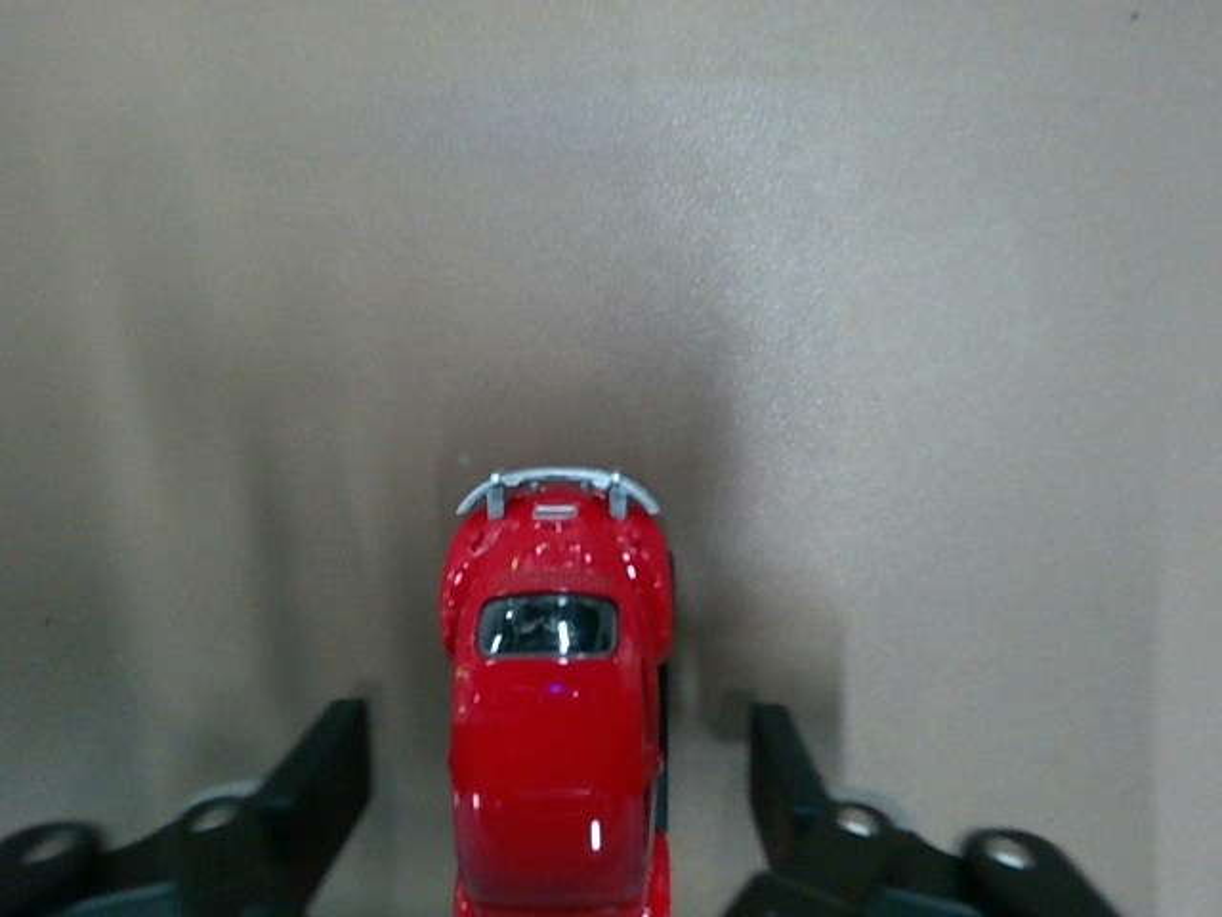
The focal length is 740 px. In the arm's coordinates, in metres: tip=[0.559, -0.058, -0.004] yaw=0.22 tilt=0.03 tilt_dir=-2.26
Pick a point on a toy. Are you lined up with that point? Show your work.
Toy: at (556, 736)
Going straight down, the gripper lands at: (567, 730)
Error right in the image ~ 0.002 m
Error up in the image ~ 0.022 m
Image right, in the arm's axes = (cos(yaw), sin(yaw)) = (cos(0.22), sin(0.22)) = (0.976, 0.218)
Image up, in the arm's axes = (-sin(yaw), cos(yaw)) = (-0.218, 0.976)
Move = error right * image right + error up * image up = 0.002 * (0.976, 0.218) + 0.022 * (-0.218, 0.976) = (-0.003, 0.022) m
New position = tip + move = (0.559, -0.058) + (-0.003, 0.022) = (0.556, -0.036) m
Distance to move = sqrt((-0.003)**2 + 0.022**2) = 0.022 m
Lined up (within 0.02 m)? 0.022 >= 0.02, so no
